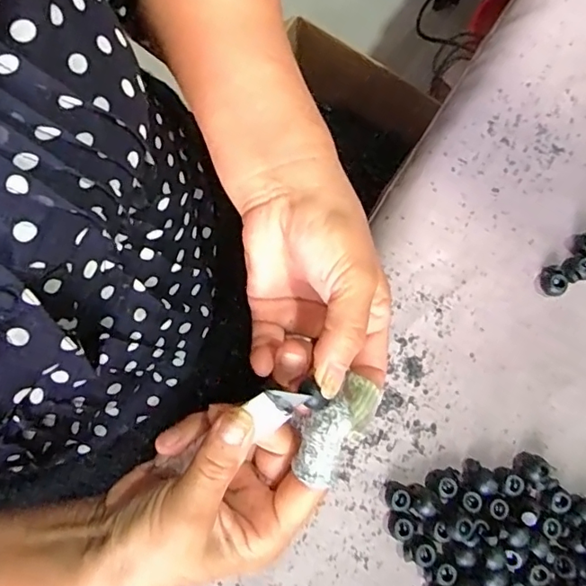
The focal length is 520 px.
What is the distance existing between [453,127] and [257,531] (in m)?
0.284

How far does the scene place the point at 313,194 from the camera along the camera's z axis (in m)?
0.254

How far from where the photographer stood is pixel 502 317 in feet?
1.113

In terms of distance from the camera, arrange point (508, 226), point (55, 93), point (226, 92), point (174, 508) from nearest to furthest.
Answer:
point (55, 93) < point (174, 508) < point (226, 92) < point (508, 226)

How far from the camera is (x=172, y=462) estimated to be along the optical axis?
0.273m

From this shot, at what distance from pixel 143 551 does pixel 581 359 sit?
0.935 ft

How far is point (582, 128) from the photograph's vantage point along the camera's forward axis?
364 millimetres

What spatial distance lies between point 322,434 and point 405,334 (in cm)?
11.5

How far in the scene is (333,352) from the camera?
0.790 feet

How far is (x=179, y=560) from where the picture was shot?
240mm

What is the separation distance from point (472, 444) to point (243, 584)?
164 mm

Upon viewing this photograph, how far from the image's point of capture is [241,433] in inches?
9.46

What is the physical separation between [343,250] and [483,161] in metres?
0.169

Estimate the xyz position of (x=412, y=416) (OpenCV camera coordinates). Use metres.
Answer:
(0.076, 0.078, 0.329)

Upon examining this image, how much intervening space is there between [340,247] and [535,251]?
17.4cm

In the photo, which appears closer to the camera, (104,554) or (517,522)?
(104,554)

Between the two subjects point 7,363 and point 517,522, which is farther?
point 517,522

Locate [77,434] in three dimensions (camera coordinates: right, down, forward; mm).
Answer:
(-134, 88, 324)

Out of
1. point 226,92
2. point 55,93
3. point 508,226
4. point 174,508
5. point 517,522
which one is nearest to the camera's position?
point 55,93

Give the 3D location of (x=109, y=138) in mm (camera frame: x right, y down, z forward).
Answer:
(-78, -66, 221)

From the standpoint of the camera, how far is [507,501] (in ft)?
1.031

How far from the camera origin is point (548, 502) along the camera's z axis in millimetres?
315
